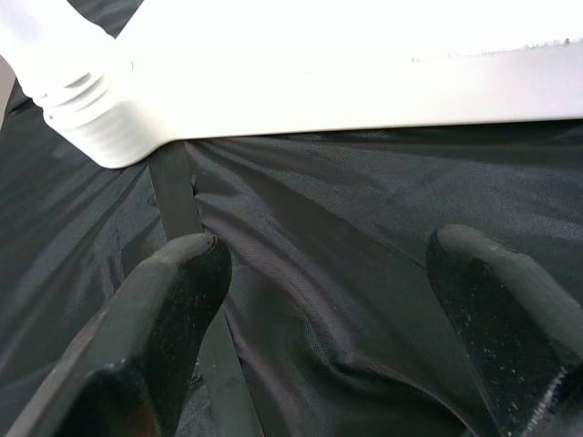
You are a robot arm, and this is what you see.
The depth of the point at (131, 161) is 19.4cm.
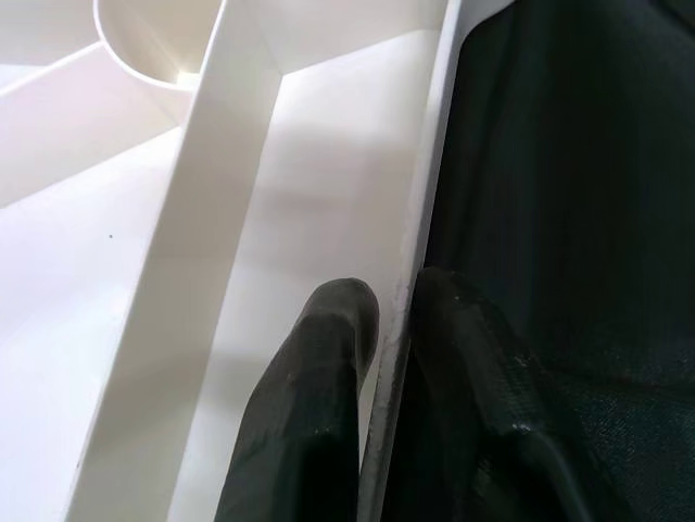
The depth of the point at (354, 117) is 16.2cm.
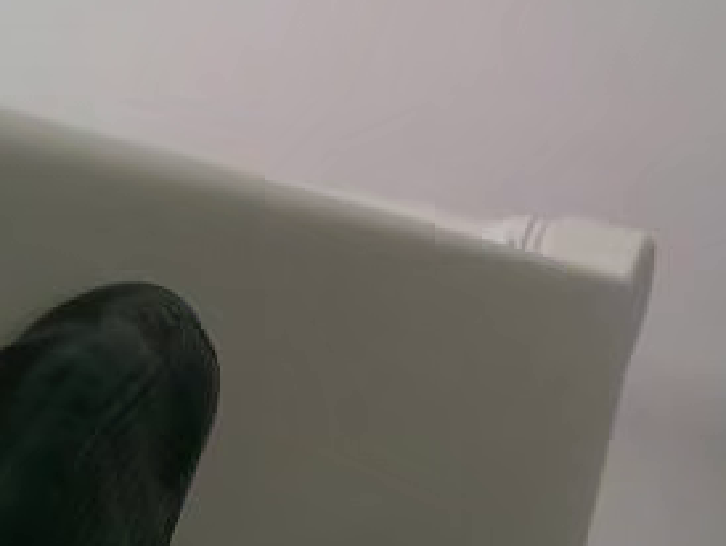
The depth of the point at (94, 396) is 7.3cm.
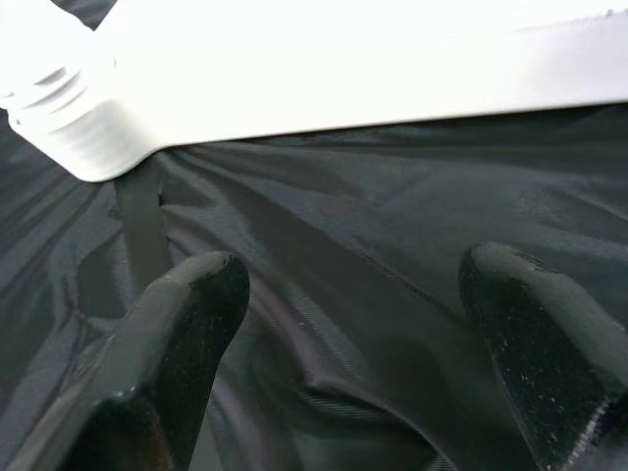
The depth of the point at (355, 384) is 10.5cm.
